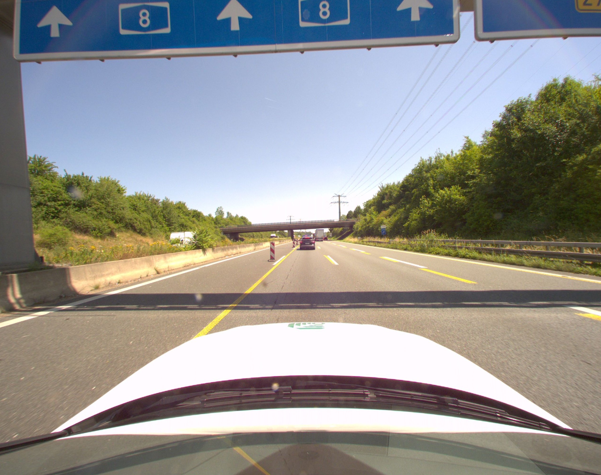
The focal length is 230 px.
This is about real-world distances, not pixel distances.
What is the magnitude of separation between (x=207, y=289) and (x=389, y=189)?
58.2 meters

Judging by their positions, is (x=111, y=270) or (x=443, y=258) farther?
(x=443, y=258)

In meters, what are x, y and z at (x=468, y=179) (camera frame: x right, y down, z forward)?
(21.13, -7.21, 28.53)

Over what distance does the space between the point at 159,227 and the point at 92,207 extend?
15.5m

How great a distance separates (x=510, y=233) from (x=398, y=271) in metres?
13.7

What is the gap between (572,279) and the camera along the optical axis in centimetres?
755

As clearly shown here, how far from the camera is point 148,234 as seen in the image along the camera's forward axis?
48.1m

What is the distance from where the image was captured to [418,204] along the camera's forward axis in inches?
1411

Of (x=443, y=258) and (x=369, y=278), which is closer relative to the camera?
(x=369, y=278)

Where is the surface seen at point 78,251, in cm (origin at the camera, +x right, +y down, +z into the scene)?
(-758, 46, 799)

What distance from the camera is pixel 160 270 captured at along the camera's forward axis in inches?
400

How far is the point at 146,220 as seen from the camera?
48.6 metres

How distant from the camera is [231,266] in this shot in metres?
12.1

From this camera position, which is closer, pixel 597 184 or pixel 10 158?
pixel 10 158

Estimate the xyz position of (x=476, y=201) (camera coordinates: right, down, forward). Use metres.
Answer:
(17.34, -3.51, 22.34)

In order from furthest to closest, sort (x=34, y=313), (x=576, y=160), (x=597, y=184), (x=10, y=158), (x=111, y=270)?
(x=576, y=160)
(x=597, y=184)
(x=111, y=270)
(x=10, y=158)
(x=34, y=313)

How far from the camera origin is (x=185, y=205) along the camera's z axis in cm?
7512

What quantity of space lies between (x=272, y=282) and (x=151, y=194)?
63299mm

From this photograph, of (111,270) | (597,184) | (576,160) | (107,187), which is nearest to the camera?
(111,270)

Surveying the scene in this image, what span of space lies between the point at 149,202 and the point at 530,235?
6980cm

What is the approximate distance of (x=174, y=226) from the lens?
55.2 meters

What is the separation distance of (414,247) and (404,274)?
16117 mm

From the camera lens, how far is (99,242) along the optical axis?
35.6 m
